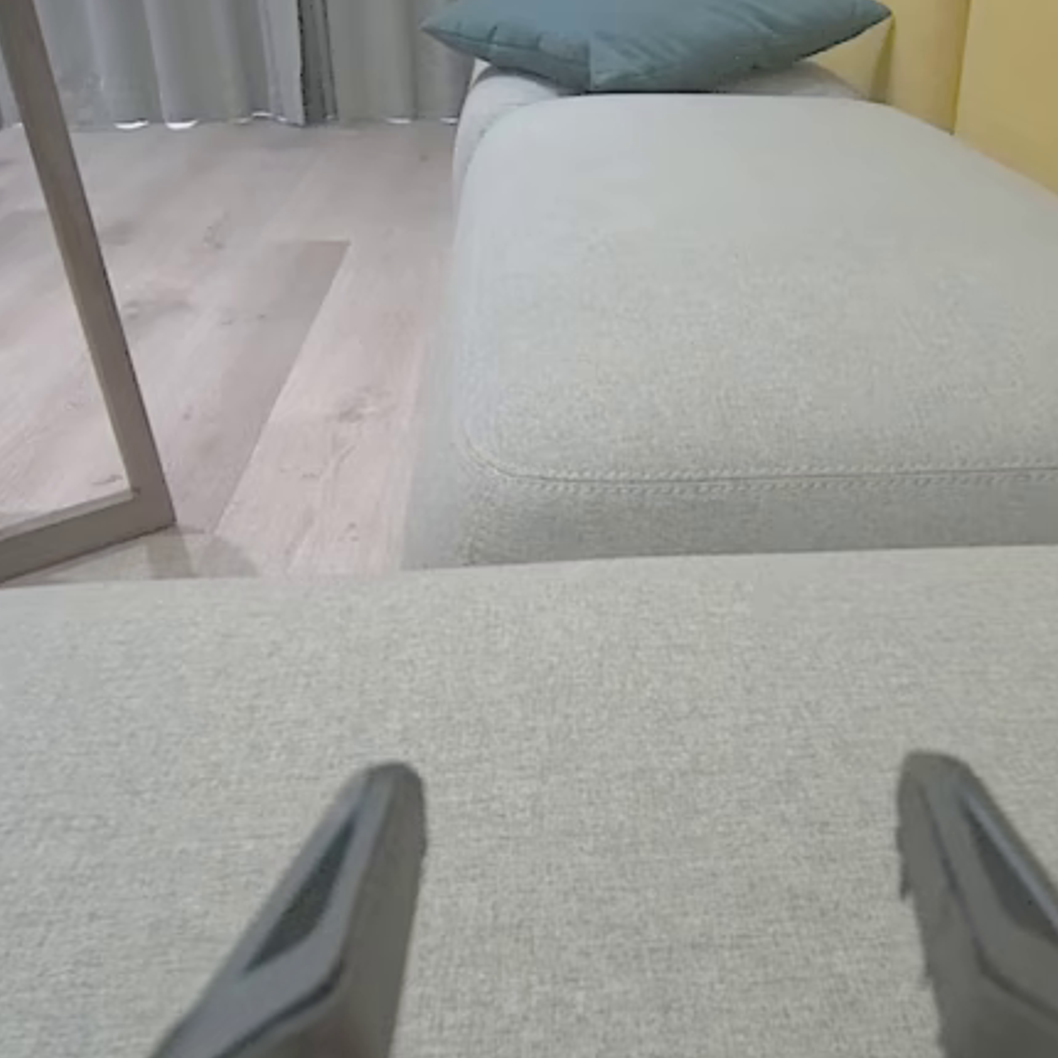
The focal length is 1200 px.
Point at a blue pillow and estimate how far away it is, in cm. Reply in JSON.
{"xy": [660, 20], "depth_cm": 153.1}
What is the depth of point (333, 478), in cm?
138.9
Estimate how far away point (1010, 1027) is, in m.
0.080
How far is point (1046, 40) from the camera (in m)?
1.240
